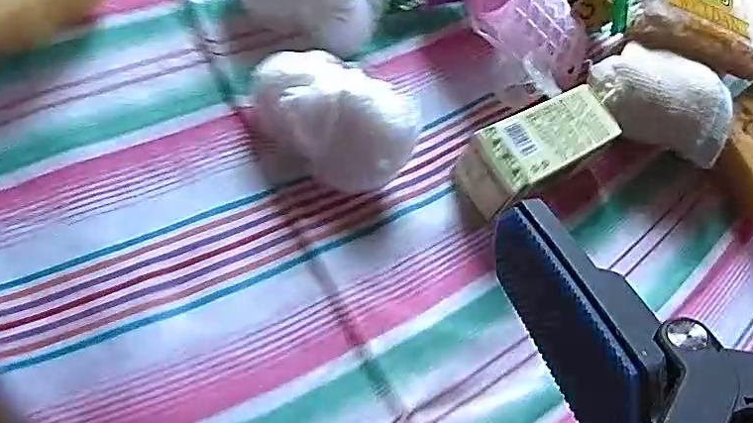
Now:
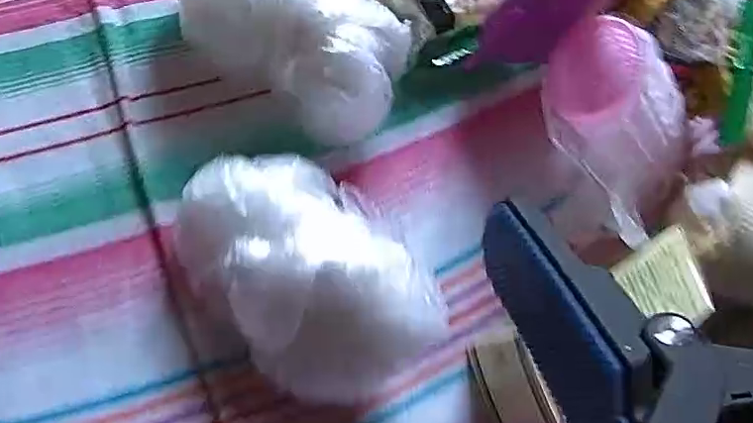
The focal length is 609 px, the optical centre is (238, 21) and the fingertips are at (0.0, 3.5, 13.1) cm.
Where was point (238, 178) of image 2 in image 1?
[287, 62]
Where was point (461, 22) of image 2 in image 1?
out of view
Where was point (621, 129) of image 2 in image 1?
[520, 19]
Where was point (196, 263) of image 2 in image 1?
[266, 112]
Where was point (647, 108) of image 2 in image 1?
[537, 4]
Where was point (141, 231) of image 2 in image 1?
[229, 113]
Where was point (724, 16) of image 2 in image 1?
out of view
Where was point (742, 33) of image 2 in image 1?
out of view
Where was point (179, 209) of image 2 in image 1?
[252, 91]
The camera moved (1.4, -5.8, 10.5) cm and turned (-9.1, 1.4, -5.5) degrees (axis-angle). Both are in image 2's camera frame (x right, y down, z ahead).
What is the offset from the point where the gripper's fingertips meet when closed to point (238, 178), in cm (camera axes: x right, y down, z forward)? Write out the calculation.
Match in image 1: (287, 62)
Lens distortion: small
Without the rotation = (287, 62) rotated by (9.1, -1.4, 5.5) degrees = (273, -31)
Parallax in y = -31 − 178 = -209 px
Pixels from centre = -31 − 21 = -52 px
Depth = (focal length × move down − pixels from centre × move ahead) / parallax = (609 × (-5.8) − (-52) × 10.5) / (-209) = (-3532.2 − (-546)) / (-209) = -2986.2 / (-209) = 14.3 cm
Right of the camera = (x − centre x) × depth / focal length = (238 − 238) × 14.3 / 609 = 0.0 cm
Down from the camera = (y − centre y) × depth / focal length = (178 − 21) × 14.3 / 609 = 3.7 cm
Offset = (right, down, depth) − fingertips = (0.0, 3.7, 14.3) − (0.0, 3.5, 13.1) = (0.0, 0.2, 1.2) cm
Between the fingers? maybe
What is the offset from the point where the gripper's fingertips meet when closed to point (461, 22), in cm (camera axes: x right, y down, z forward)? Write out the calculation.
Match in image 1: out of view, so can't triangulate
Depth by eye ≈ 18.2 cm
Right of the camera ≈ 7.0 cm
Down from the camera ≈ 0.0 cm
Offset = (right, down, depth) − fingertips = (7.0, 0.0, 18.2) − (0.0, 3.5, 13.1) = (7.0, -3.5, 5.1) cm
Between the fingers? no
